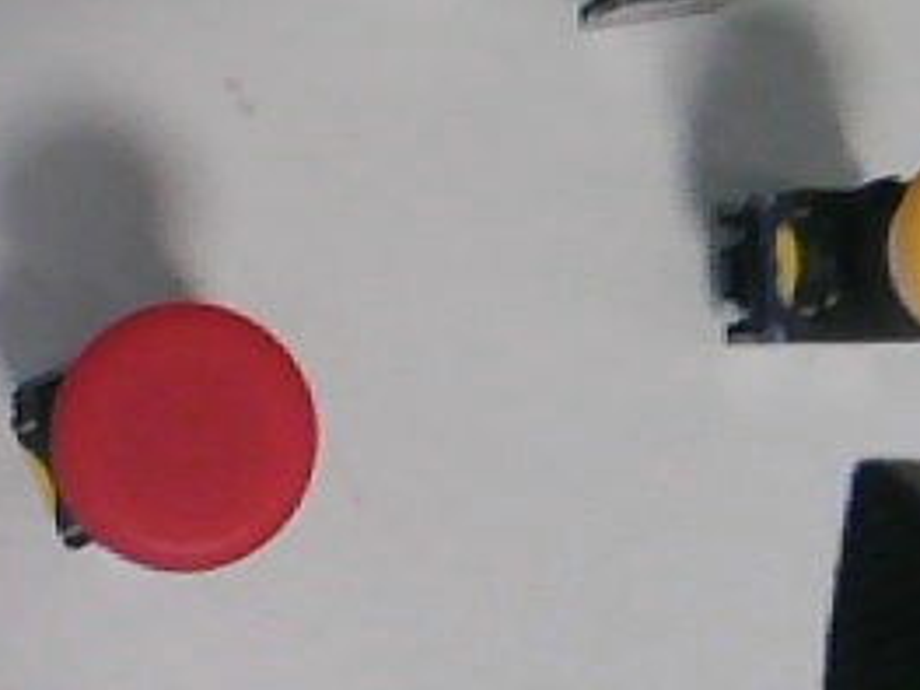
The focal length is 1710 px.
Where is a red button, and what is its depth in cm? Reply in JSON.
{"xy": [187, 436], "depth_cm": 24.3}
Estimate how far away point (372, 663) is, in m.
0.32
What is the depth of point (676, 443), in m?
0.34
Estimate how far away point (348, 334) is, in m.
0.33
